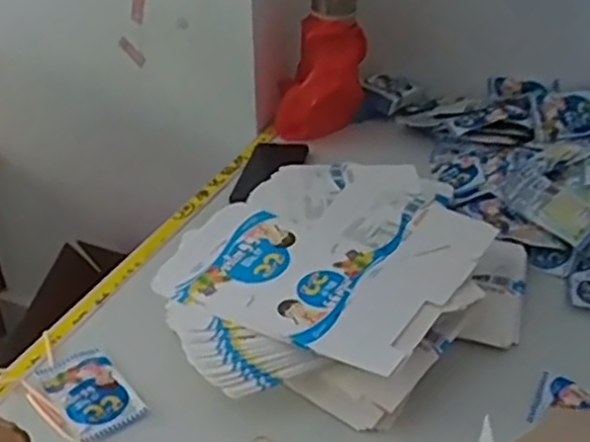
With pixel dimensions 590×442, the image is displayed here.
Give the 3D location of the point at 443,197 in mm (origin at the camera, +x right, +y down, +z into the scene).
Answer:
(183, -29, 924)

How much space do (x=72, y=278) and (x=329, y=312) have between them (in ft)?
2.535

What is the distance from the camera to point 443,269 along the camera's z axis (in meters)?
0.716

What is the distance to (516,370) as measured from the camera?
2.383 feet

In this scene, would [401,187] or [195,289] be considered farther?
[401,187]

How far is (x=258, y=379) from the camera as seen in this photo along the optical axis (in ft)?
2.136

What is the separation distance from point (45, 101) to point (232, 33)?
1.377 feet

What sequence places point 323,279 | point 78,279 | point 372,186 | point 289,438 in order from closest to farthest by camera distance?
1. point 289,438
2. point 323,279
3. point 372,186
4. point 78,279

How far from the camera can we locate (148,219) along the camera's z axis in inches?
52.58

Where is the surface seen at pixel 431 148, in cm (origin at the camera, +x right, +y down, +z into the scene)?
(19.6, -10.4, 107.1)

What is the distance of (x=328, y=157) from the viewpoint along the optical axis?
111.8 centimetres

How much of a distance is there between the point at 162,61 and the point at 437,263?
23.32 inches

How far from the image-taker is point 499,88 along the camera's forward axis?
1.137 metres

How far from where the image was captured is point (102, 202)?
1.364 m

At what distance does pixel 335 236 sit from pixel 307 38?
1.311 ft

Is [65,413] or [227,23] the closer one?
[65,413]

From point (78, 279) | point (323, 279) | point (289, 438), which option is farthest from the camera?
point (78, 279)

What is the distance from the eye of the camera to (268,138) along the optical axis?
44.05 inches

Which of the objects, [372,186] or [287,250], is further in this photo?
[372,186]

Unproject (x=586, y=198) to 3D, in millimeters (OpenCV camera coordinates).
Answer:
(336, -26, 861)

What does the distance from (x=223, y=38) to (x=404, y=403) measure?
61.3cm

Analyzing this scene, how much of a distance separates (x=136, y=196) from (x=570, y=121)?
725 millimetres

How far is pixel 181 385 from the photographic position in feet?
2.235
